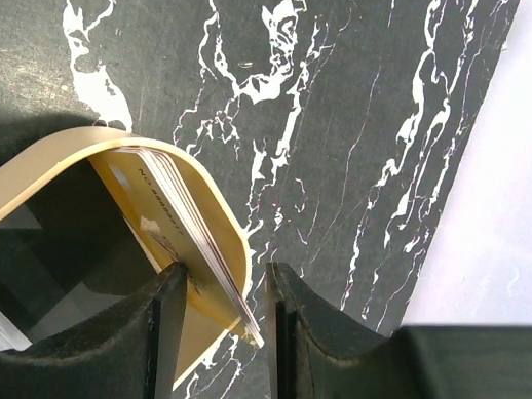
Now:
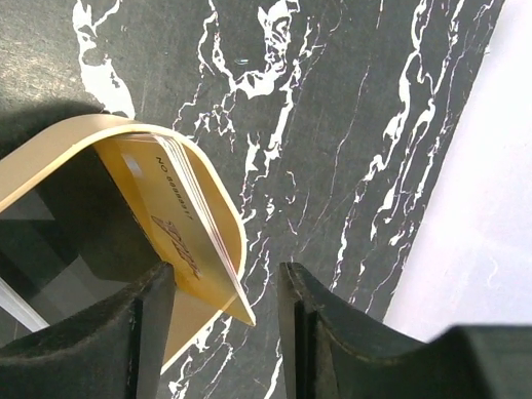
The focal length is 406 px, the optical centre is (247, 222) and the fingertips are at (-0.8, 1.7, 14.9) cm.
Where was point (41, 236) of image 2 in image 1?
[33, 254]
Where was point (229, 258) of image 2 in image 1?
[230, 272]
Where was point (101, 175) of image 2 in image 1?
[97, 189]
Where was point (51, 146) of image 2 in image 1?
[38, 160]
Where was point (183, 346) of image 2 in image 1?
[190, 365]
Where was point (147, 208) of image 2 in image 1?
[141, 222]
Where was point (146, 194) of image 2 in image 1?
[138, 208]
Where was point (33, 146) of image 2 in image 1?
[21, 161]
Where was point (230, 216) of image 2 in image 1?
[231, 229]
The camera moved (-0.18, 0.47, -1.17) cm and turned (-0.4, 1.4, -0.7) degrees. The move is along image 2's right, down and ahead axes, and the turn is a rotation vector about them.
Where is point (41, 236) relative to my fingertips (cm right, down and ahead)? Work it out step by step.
Match in image 1: (33, 254)
Lens distortion: small
Corrected for the turn = (33, 254) rotated by (0.4, -1.4, 0.7) degrees = (20, 249)
Parallax in x = 20 - 41 = -21 px
Pixels from centre = 20 - 247 = -227 px
Depth = (focal length × move right - pixels from centre × move ahead) / parallax = (406 × (-0.18) - (-227) × (-1.17)) / (-21) = (-73.08 - 265.59) / (-21) = -338.67 / (-21) = 16.1 cm
Right of the camera = (x - centre x) × depth / focal length = (41 - 247) × 16.1 / 406 = -8.2 cm
Down from the camera = (y - centre y) × depth / focal length = (236 - 222) × 16.1 / 406 = 0.6 cm
From the fingertips = (right, down, depth) - fingertips = (-8.2, 0.6, 16.1) - (-0.8, 1.7, 14.9) = (-7.4, -1.1, 1.2) cm
Between the fingers? no
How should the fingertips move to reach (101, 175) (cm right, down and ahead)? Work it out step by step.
Match in image 1: (97, 189)
Lens distortion: small
Corrected for the turn = (97, 189) rotated by (0.4, -1.4, 0.7) degrees = (86, 184)
Parallax in x = 86 - 101 = -15 px
Pixels from centre = 86 - 247 = -161 px
Depth = (focal length × move right - pixels from centre × move ahead) / parallax = (406 × (-0.18) - (-161) × (-1.17)) / (-15) = (-73.08 - 188.37) / (-15) = -261.45 / (-15) = 17.4 cm
Right of the camera = (x - centre x) × depth / focal length = (101 - 247) × 17.4 / 406 = -6.3 cm
Down from the camera = (y - centre y) × depth / focal length = (175 - 222) × 17.4 / 406 = -2.0 cm
From the fingertips = (right, down, depth) - fingertips = (-6.3, -2.0, 17.4) - (-0.8, 1.7, 14.9) = (-5.5, -3.7, 2.5) cm
Between the fingers? no
